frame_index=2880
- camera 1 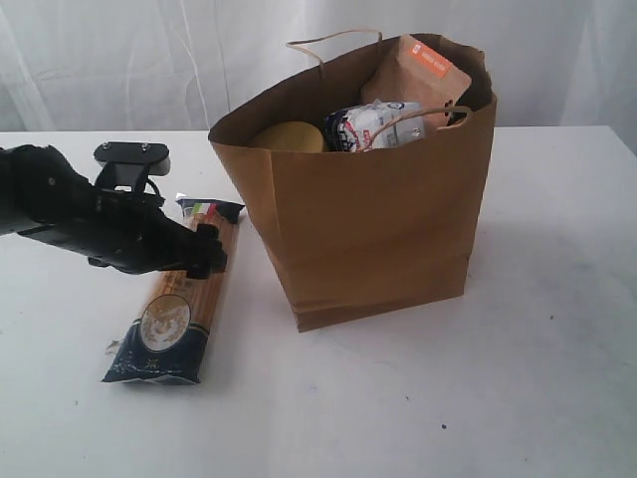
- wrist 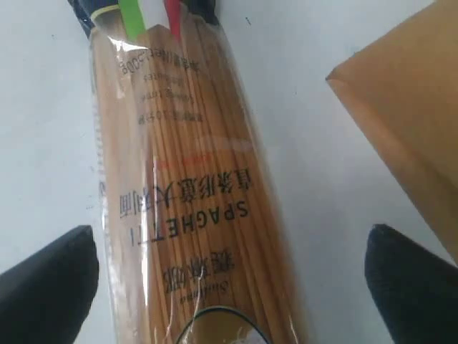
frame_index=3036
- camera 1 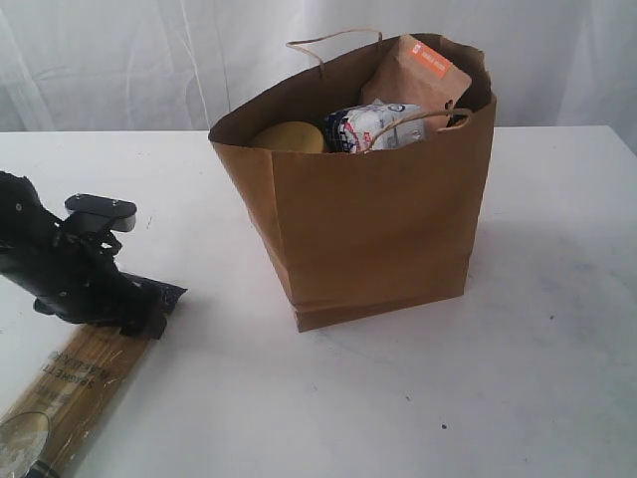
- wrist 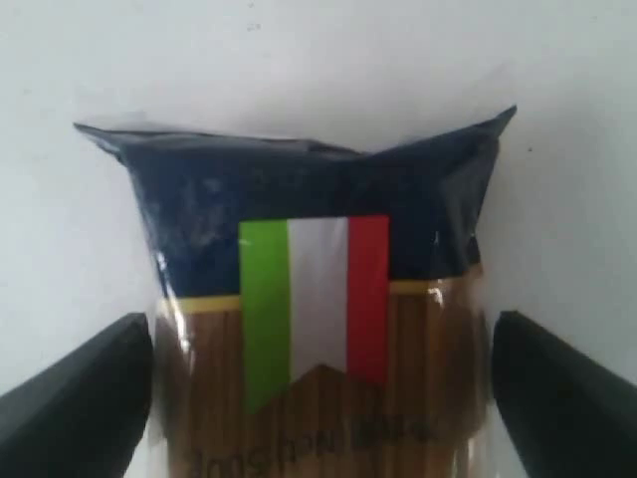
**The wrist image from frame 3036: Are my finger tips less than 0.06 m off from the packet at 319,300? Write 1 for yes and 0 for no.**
1

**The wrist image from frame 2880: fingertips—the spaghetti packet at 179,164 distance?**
Approx. 0.056 m.

